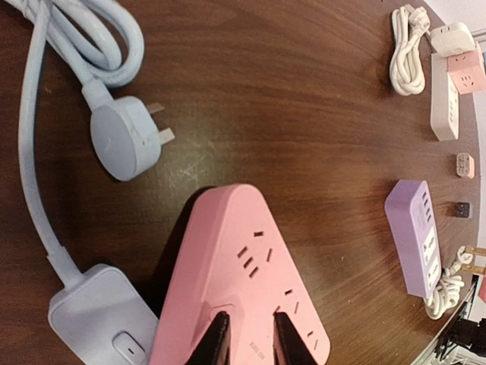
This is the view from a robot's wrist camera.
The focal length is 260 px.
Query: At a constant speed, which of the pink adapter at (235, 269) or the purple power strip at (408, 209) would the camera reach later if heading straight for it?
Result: the purple power strip
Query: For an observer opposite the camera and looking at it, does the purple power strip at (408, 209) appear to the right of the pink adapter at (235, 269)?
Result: no
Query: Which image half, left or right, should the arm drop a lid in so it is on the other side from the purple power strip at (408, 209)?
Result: left
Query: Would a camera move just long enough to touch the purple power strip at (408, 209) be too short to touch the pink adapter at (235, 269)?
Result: no
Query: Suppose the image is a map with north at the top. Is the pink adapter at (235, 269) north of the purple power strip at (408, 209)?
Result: no
